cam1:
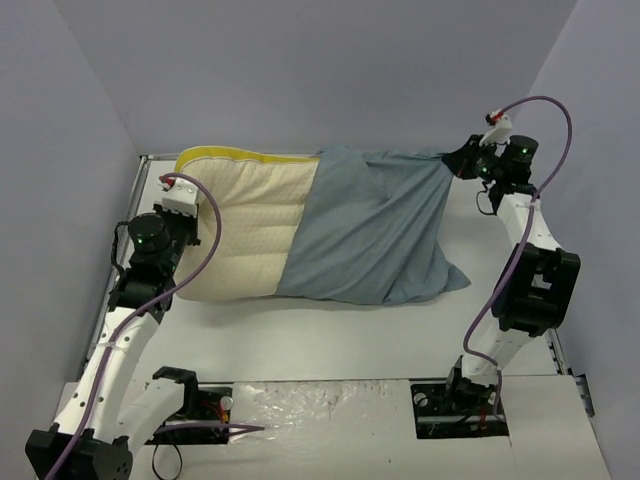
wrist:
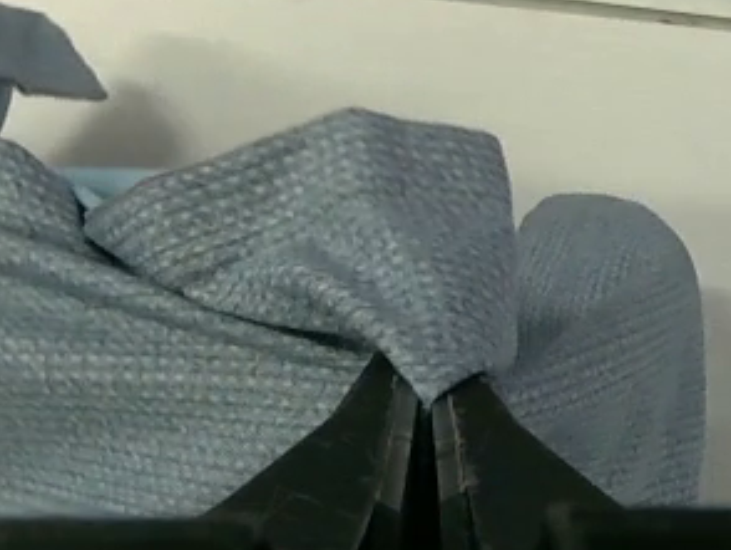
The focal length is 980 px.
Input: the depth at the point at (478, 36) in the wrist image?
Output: 45.7cm
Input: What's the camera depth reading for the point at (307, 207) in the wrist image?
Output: 15.5cm
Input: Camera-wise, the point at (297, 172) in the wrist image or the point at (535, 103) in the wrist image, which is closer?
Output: the point at (297, 172) in the wrist image
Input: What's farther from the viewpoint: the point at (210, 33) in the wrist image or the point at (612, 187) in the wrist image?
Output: the point at (210, 33) in the wrist image
